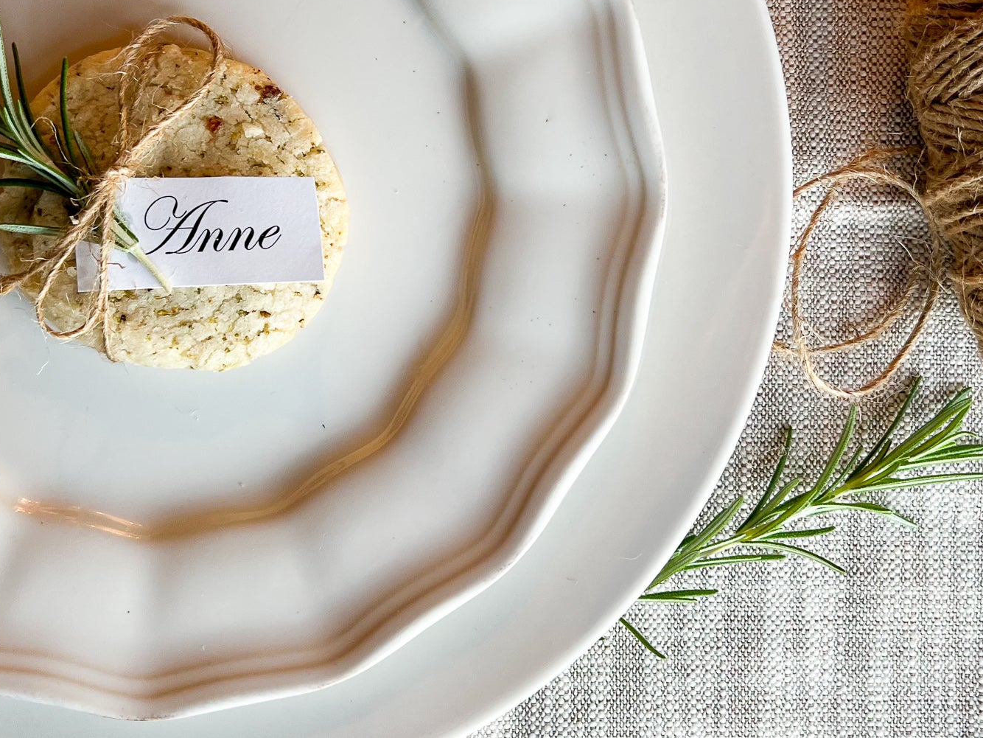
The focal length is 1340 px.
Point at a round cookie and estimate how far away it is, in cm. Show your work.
Pixel: (187, 151)
Opposite edges: (175, 46), (196, 366)
Apparent span = √((196 − 175)² + (366 − 46)²) = 321 px
Actual span ≈ 6.8 cm
Distance = focal length × actual span ÷ apparent span = 1340 × 6.8 ÷ 321 = 28.4 cm
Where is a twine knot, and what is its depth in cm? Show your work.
Pixel: (113, 180)
Opposite edges: (47, 331), (189, 17)
Apparent span = √((189 − 47)² + (331 − 17)²) = 345 px
Actual span ≈ 6.9 cm
Distance = focal length × actual span ÷ apparent span = 1340 × 6.9 ÷ 345 = 26.8 cm
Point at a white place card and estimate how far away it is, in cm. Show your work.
Pixel: (214, 233)
Opposite edges: (76, 248), (320, 223)
Apparent span = √((320 − 76)² + (248 − 223)²) = 245 px
Actual span ≈ 5.0 cm
Distance = focal length × actual span ÷ apparent span = 1340 × 5.0 ÷ 245 = 27.3 cm
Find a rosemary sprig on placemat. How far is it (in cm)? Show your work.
Pixel: (825, 498)
Opposite edges: (620, 619), (970, 408)
Apparent span = √((970 − 620)² + (619 − 408)²) = 409 px
Actual span ≈ 10.1 cm
Distance = focal length × actual span ÷ apparent span = 1340 × 10.1 ÷ 409 = 33.1 cm
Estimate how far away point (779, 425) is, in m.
0.340
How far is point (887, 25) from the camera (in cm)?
32.7
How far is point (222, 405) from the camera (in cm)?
29.4
